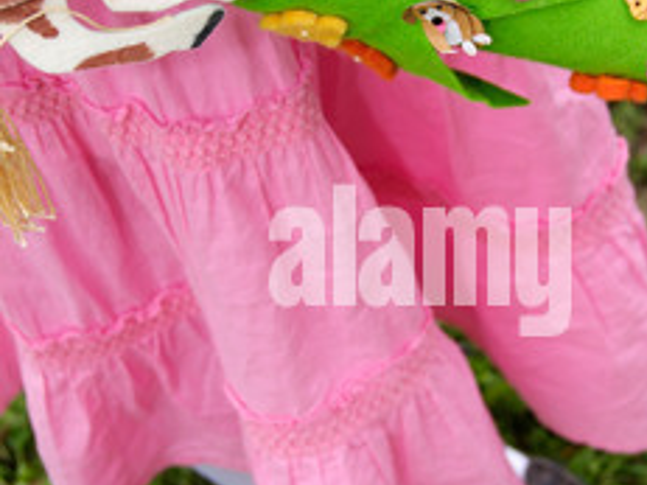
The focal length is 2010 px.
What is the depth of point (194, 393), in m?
1.217
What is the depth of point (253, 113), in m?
0.989
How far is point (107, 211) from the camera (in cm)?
108.2
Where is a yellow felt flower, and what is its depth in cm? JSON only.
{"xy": [306, 26], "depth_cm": 89.9}
